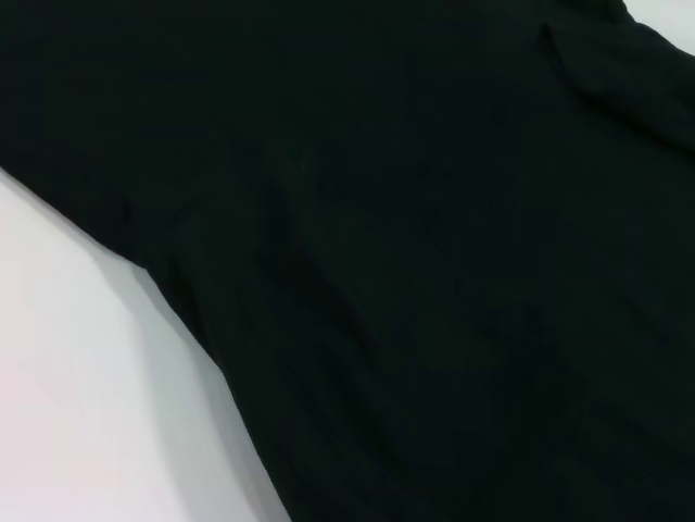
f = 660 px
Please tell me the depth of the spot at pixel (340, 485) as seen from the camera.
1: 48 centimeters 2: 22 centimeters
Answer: 2: 22 centimeters
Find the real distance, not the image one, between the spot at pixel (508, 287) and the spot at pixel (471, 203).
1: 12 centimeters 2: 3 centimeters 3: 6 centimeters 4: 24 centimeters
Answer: 3: 6 centimeters
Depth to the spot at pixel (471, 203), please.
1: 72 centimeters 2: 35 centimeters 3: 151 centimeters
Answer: 2: 35 centimeters
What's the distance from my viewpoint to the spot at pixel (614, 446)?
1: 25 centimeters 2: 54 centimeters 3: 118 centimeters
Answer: 1: 25 centimeters
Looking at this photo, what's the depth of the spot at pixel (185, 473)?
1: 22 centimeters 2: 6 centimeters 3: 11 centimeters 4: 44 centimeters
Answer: 1: 22 centimeters
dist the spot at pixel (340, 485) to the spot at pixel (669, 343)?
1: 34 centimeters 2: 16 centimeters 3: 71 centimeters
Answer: 2: 16 centimeters
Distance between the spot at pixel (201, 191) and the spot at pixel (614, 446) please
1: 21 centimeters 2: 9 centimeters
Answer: 1: 21 centimeters
